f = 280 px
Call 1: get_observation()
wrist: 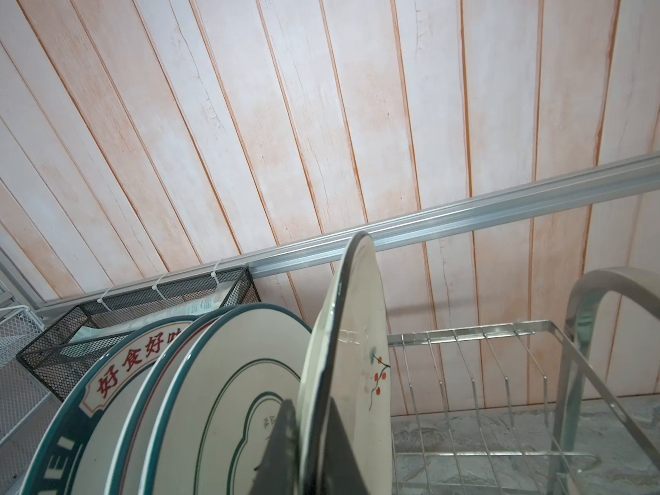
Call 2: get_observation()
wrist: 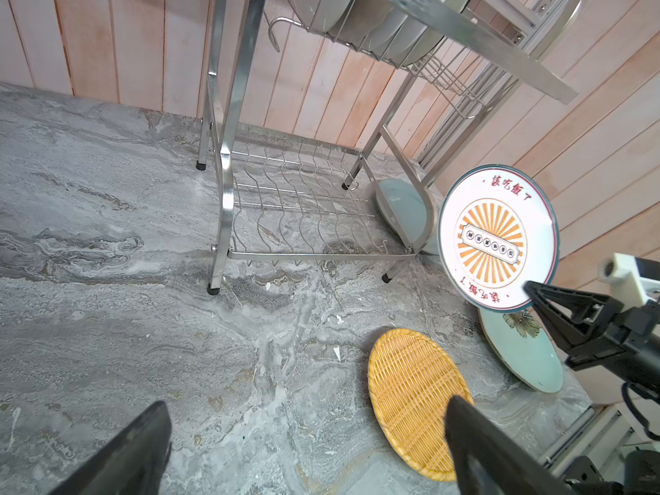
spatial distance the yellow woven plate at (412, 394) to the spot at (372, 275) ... 19.0 centimeters
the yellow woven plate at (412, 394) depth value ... 39.9 centimeters
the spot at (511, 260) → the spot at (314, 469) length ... 34.4 centimeters
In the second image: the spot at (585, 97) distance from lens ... 66.8 centimeters
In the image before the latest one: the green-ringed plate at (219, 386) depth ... 14.9 centimeters
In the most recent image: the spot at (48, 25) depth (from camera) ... 38.4 centimeters
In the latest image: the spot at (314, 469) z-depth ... 29.3 centimeters
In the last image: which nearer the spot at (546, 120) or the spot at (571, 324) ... The spot at (571, 324)
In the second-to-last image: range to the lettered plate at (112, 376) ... 15.5 centimeters
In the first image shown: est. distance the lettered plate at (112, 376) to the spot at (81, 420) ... 2.4 centimeters
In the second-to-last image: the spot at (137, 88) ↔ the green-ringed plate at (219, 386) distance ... 39.0 centimeters
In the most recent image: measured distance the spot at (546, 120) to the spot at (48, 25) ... 99.1 centimeters
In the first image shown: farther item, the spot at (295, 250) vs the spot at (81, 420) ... The spot at (295, 250)
